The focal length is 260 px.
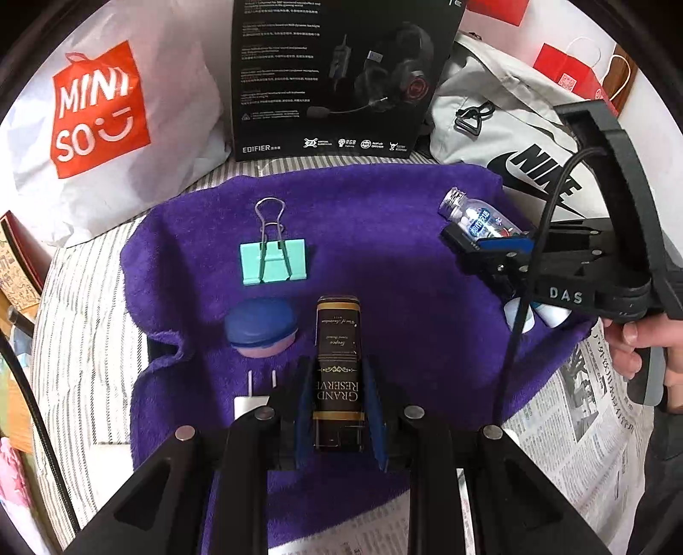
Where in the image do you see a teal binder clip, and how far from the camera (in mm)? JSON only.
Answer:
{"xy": [273, 260], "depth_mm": 162}

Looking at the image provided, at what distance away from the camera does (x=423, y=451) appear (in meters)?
0.06

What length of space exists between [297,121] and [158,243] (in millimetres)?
176

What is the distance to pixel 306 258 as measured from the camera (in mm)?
182

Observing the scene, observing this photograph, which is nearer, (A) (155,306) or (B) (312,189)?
(A) (155,306)

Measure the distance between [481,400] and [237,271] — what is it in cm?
18.7

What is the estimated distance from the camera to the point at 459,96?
219mm

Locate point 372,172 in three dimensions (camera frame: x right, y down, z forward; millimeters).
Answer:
(30, -104, 201)

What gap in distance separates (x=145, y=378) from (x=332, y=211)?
0.18 metres

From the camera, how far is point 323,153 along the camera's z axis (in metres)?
0.26

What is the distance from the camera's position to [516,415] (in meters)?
0.15

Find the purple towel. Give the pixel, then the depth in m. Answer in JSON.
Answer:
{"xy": [384, 265], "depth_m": 0.189}

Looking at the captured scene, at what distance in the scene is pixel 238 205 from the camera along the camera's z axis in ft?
0.57

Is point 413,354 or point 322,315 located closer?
point 322,315

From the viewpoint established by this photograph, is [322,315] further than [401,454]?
Yes

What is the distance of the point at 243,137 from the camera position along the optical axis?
21.4 cm

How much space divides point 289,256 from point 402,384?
4.17 inches

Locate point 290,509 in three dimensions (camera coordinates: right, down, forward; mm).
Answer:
(-24, 109, 99)

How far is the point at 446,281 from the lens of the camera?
191 mm

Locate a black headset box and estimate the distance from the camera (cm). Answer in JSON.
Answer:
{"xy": [341, 77], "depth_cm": 18.0}
